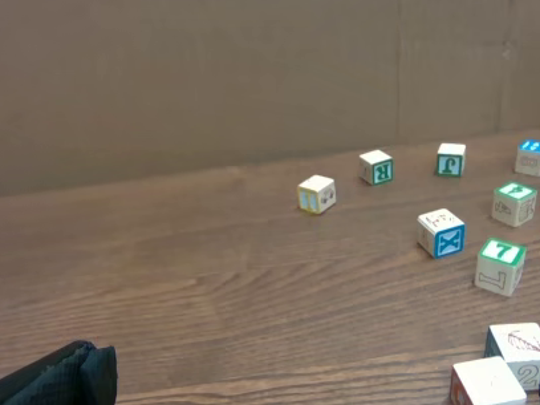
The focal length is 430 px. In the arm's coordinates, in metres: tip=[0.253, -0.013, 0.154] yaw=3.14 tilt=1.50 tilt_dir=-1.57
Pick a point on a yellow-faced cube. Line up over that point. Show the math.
Yellow-faced cube: at (317, 194)
Spot straight below the gripper: below the picture
Offset right in the picture ≈ -0.007 m
Offset up in the picture ≈ 0.346 m
Picture right, in the arm's axes = (cos(yaw), sin(yaw)) = (cos(3.14), sin(3.14)) = (-1.000, 0.002)
Picture up, in the arm's axes = (-sin(yaw), cos(yaw)) = (-0.002, -1.000)
Move = offset right · picture right + offset up · picture up = -0.007 · (-1.000, 0.002) + 0.346 · (-0.002, -1.000) = (0.006, -0.346) m
Target = tip + move = (0.253, -0.013) + (0.006, -0.346) = (0.259, -0.359) m
Distance to move = √(0.006² + (-0.346)²) = 0.346 m
Lined up before moving (within 0.02 m)? 0.346 ≥ 0.02, so no
